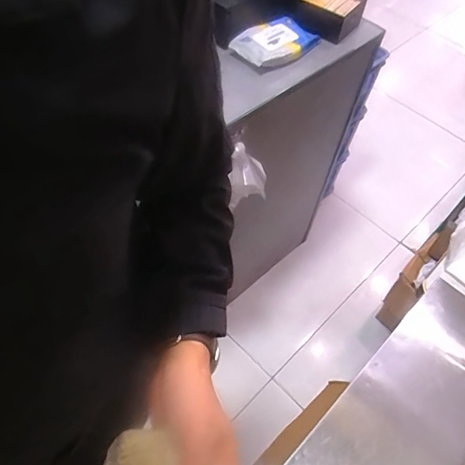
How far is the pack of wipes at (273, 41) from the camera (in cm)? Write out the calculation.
Endpoints: (228, 48), (319, 38)
True size ≈ 18.6 cm
Size in pixels = √((319 − 228)² + (48 − 38)²) = 92 px
Focal length ≈ 430 px
Distance from the camera = focal length × true size ÷ size in pixels = 430 × 18.6 ÷ 92 = 86.9 cm
